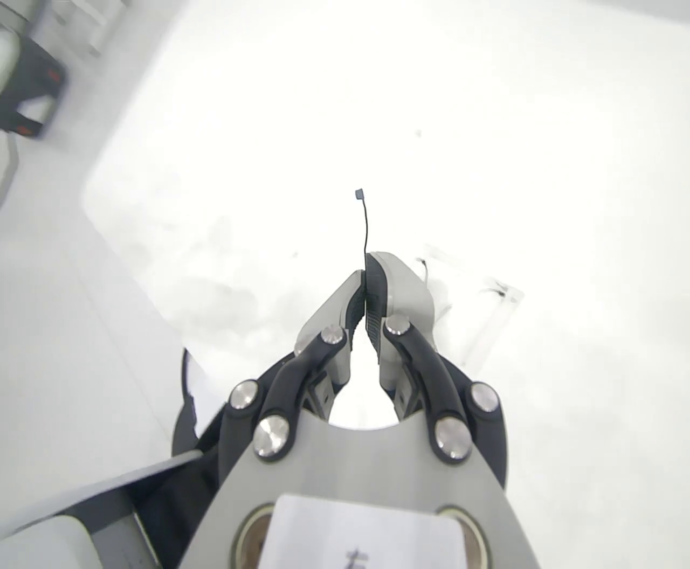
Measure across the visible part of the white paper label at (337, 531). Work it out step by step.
Physical span: about 3.7 cm
Endpoints: (268, 531), (461, 531)
Apparent span = 461 - 268 = 193 px
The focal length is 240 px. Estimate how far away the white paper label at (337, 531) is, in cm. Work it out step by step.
Distance from the camera = focal length * physical span / apparent span = 240 * 3.7 / 193 = 4.6 cm
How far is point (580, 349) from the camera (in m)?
0.209
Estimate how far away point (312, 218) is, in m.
0.305
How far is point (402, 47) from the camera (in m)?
0.286
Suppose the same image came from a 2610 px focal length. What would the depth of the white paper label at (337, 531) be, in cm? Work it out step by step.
Distance from the camera = focal length * physical span / apparent span = 2610 * 3.7 / 193 = 50.0 cm
